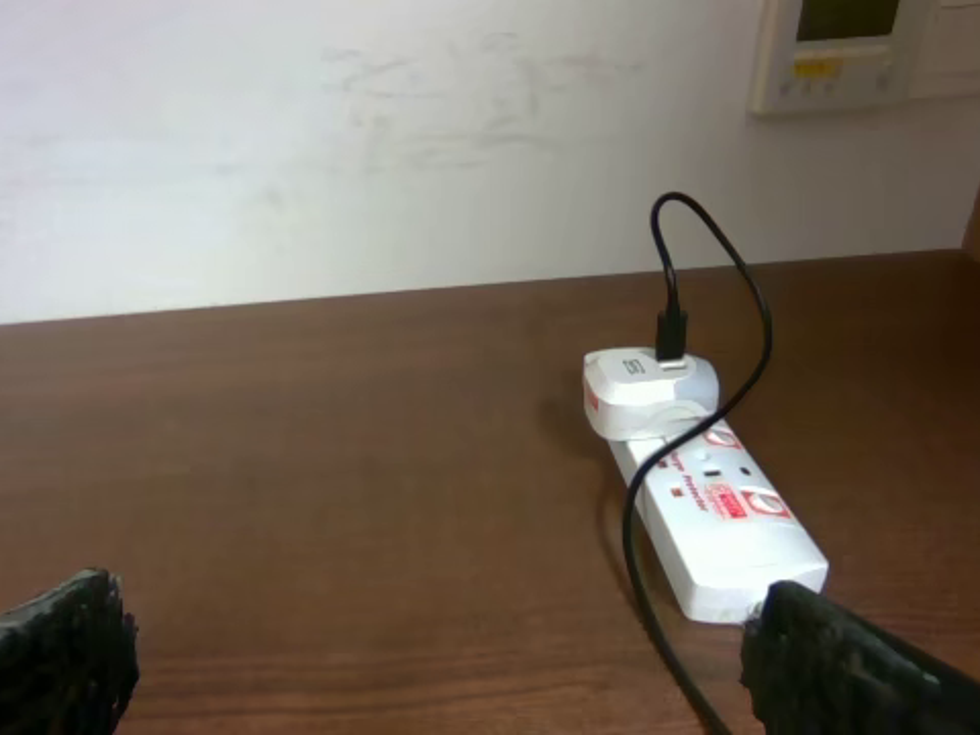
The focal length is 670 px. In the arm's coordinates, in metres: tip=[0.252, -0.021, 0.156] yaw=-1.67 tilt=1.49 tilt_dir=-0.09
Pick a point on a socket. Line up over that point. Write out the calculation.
Socket: pixel (717, 491)
Spot straight below the gripper: below the image
Offset right in the image ≈ 0.123 m
Offset up in the image ≈ 0.187 m
Image right, in the arm's axes = (cos(yaw), sin(yaw)) = (cos(-1.67), sin(-1.67)) = (-0.099, -0.995)
Image up, in the arm's axes = (-sin(yaw), cos(yaw)) = (0.995, -0.099)
Move = offset right * image right + offset up * image up = 0.123 * (-0.099, -0.995) + 0.187 * (0.995, -0.099) = (0.174, -0.141) m
Goal = tip + move = (0.252, -0.021) + (0.174, -0.141) = (0.426, -0.162) m
Length of the move = sqrt(0.174^2 + (-0.141)^2) = 0.224 m
Already lined up (within 0.02 m)? 0.224 >= 0.02, so no
